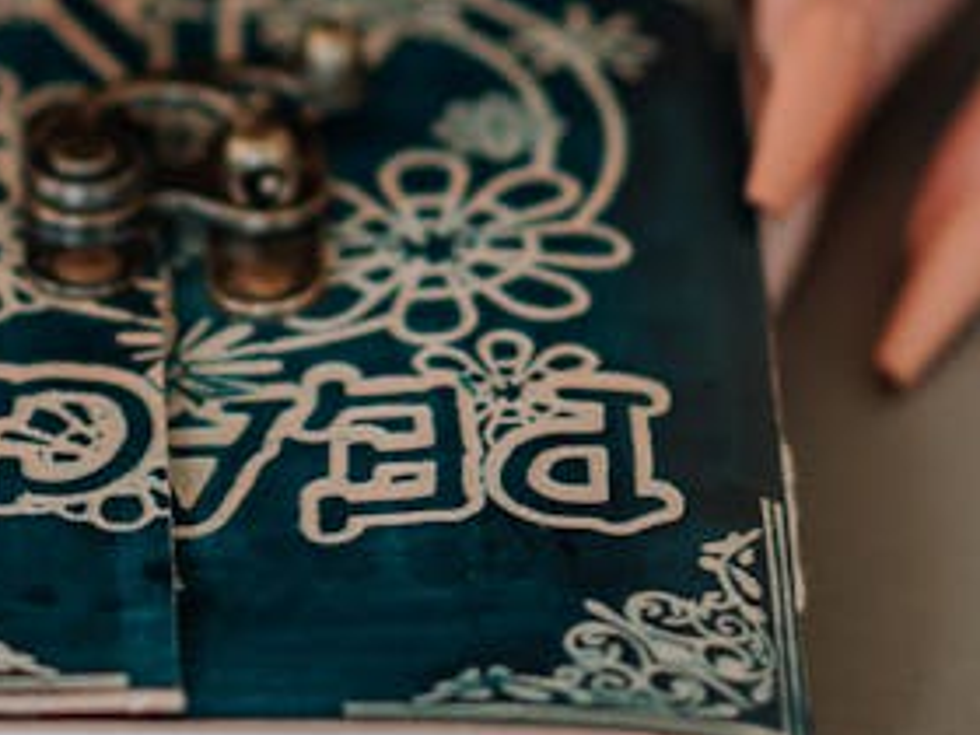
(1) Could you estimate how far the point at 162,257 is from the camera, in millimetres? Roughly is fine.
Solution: About 605 mm
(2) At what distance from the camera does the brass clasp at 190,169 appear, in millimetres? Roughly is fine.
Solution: About 612 mm
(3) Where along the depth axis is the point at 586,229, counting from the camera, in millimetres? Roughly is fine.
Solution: About 612 mm
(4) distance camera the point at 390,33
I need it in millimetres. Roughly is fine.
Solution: About 639 mm
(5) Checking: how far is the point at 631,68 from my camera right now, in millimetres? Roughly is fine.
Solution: About 635 mm
